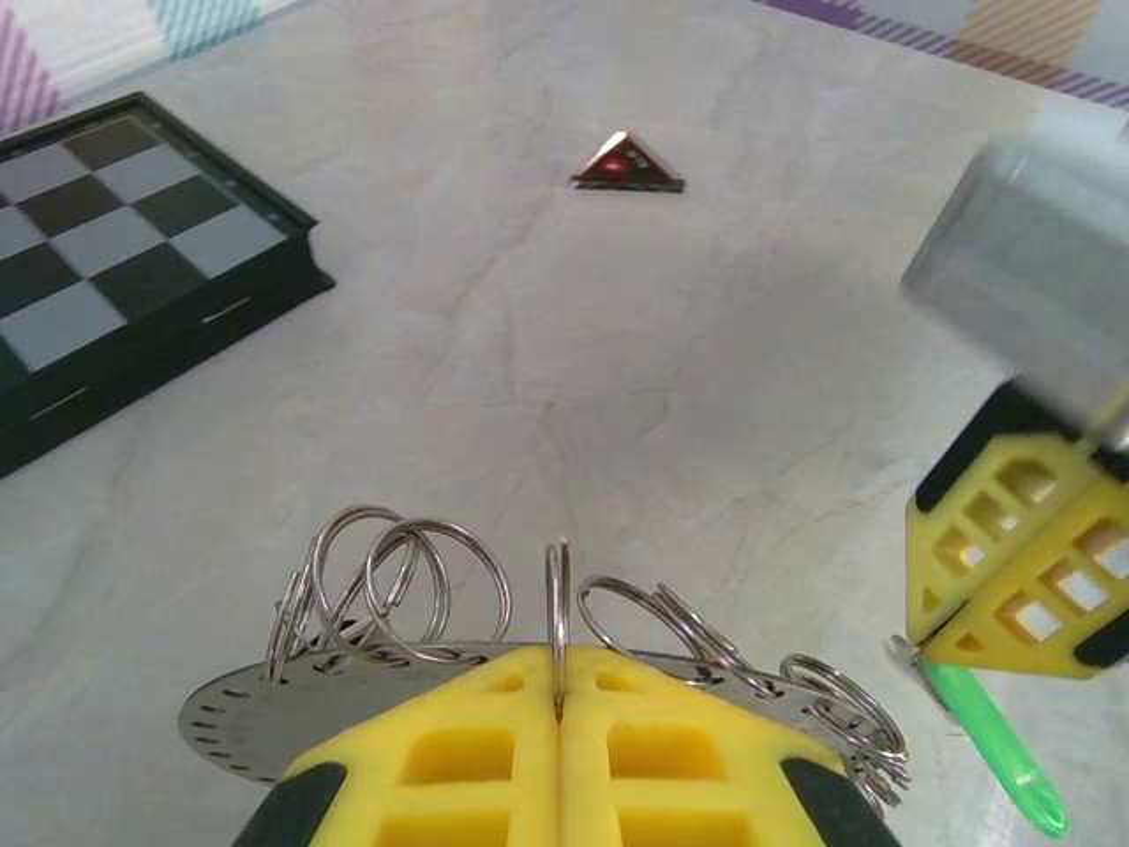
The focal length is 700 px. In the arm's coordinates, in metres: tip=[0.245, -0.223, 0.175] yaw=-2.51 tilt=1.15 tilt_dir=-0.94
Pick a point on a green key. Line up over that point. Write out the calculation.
Green key: pixel (1004, 761)
Spot straight below the gripper: below the picture
Error right in the picture ≈ 0.104 m
Error up in the picture ≈ 0.010 m
Picture right, in the arm's axes = (cos(yaw), sin(yaw)) = (cos(-2.51), sin(-2.51)) = (-0.807, -0.590)
Picture up, in the arm's axes = (-sin(yaw), cos(yaw)) = (0.590, -0.807)
Move = error right × picture right + error up × picture up = 0.104 × (-0.807, -0.590) + 0.010 × (0.590, -0.807) = (-0.078, -0.069) m
New position = tip + move = (0.245, -0.223) + (-0.078, -0.069) = (0.167, -0.292) m
Length of the move = √((-0.078)² + (-0.069)²) = 0.104 m
Lined up to begin with (within 0.02 m)? 0.104 ≥ 0.02, so no
